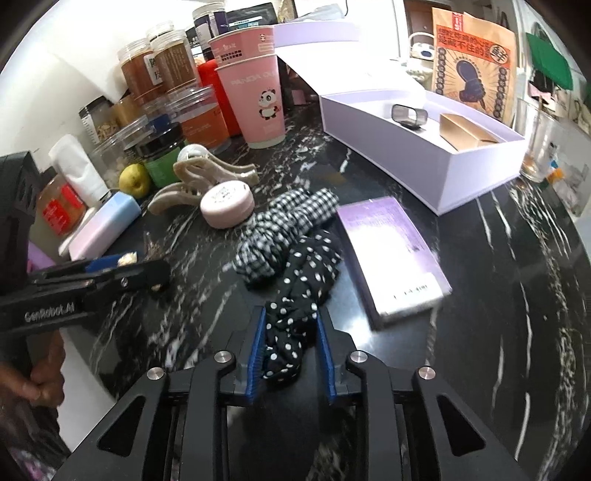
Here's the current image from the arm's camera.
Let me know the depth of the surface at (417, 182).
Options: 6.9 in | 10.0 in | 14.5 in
6.9 in
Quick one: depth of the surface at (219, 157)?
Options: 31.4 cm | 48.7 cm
31.4 cm
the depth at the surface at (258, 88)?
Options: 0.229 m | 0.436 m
0.229 m
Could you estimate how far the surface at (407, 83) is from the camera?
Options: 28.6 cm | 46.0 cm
28.6 cm
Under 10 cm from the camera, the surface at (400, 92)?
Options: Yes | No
No
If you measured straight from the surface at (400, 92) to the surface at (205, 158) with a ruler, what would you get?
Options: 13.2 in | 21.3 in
13.2 in
